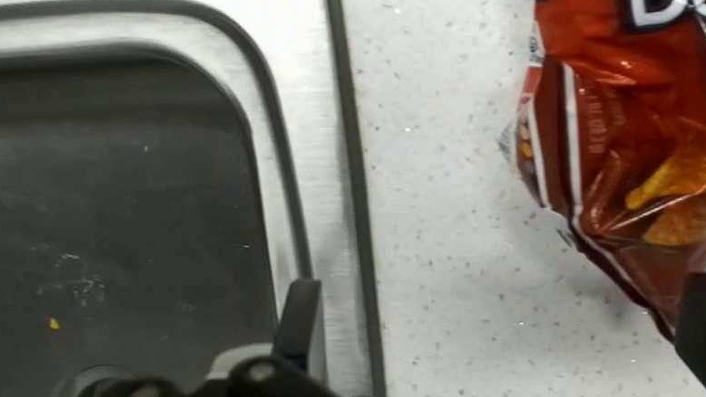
### Of point (x=439, y=104) and point (x=562, y=165), which is a longer way from the camera?
point (x=439, y=104)

### Tell me how far into the scene point (x=276, y=38) sits, measured from the camera.
roughly 285 millimetres

### Estimate the distance from the camera to point (x=614, y=89).
roughly 225 millimetres

### Which is nearer in depth, point (x=339, y=267) or point (x=33, y=189)?
point (x=339, y=267)

### How far away from the viewer does point (x=326, y=295) sit?
roughly 308 millimetres

### Please determine how far apart point (x=326, y=295) and point (x=339, y=267) are.
roughly 16 millimetres

### Roughly how far is point (x=33, y=189) from point (x=614, y=89) in the actual scene?
roughly 359 millimetres

